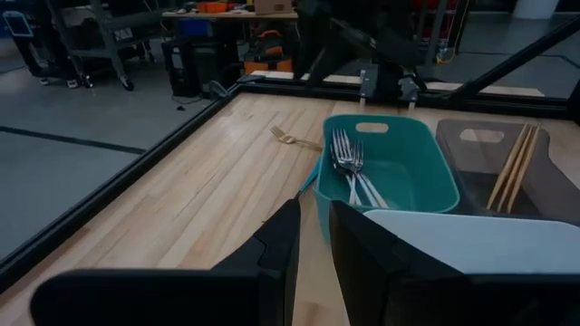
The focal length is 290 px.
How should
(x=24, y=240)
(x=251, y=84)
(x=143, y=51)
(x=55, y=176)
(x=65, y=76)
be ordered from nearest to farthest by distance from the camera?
(x=251, y=84), (x=24, y=240), (x=55, y=176), (x=65, y=76), (x=143, y=51)

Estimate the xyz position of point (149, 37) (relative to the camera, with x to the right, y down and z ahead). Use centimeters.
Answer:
(-175.2, -158.3, 359.3)

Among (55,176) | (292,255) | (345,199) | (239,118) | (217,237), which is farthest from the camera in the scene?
(55,176)

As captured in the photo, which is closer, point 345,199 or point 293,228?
point 293,228

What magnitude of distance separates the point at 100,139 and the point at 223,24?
1642 millimetres

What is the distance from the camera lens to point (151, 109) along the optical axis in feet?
9.397

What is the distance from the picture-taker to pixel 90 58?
11.505ft

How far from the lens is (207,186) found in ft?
1.439

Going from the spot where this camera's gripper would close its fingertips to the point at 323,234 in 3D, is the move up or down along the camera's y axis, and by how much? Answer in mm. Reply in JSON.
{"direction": "down", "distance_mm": 63}

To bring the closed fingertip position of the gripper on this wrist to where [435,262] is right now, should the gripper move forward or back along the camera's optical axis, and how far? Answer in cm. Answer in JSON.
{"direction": "back", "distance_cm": 4.7}

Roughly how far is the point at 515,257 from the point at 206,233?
31.7cm

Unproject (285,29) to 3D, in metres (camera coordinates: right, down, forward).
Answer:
(-0.057, -1.306, 2.801)

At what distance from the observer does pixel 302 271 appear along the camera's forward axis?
1.027 ft

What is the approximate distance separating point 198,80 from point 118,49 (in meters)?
1.108

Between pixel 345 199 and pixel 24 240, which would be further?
pixel 24 240

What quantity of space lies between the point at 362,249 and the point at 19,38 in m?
4.744

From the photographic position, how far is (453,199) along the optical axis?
286 mm

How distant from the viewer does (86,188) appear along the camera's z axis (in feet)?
5.865

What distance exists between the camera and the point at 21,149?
2233 mm

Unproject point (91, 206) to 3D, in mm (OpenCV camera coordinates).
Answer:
(-270, 55, 391)

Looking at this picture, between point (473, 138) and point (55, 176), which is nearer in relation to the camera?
point (473, 138)

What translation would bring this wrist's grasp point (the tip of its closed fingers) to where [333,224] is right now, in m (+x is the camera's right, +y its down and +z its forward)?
(0.004, 0.000, -0.013)

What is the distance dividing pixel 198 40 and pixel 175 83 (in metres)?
0.521

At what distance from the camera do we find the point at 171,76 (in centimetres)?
307.9

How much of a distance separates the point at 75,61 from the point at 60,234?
3.968m

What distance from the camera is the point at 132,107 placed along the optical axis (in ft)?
9.492

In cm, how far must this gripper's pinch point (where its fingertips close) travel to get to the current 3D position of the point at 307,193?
31.1
